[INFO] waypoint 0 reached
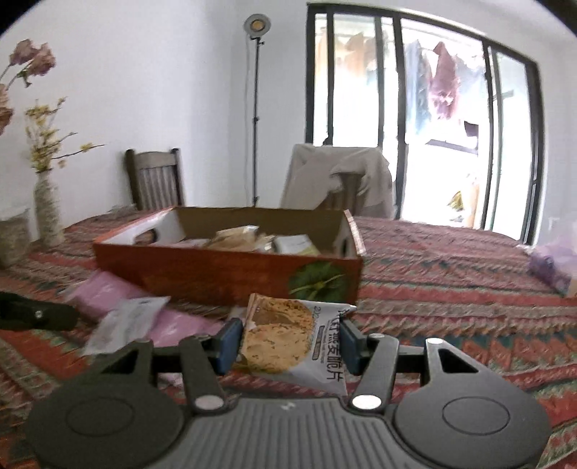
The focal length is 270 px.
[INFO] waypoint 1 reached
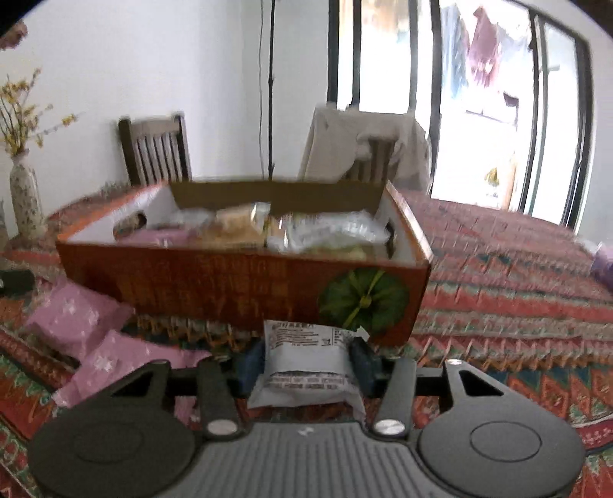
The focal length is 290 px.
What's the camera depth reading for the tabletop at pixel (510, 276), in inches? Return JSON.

{"result_in": 11.3}

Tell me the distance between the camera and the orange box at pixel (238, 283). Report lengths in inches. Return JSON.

{"result_in": 7.1}

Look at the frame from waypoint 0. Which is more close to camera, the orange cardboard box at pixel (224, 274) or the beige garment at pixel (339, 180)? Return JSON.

{"result": "orange cardboard box"}

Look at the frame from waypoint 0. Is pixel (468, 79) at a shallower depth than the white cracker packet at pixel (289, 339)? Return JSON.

{"result": false}

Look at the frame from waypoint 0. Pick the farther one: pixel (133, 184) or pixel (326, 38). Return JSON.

{"result": "pixel (326, 38)"}

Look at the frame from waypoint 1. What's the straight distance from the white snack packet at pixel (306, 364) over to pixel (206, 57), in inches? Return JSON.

{"result_in": 64.2}

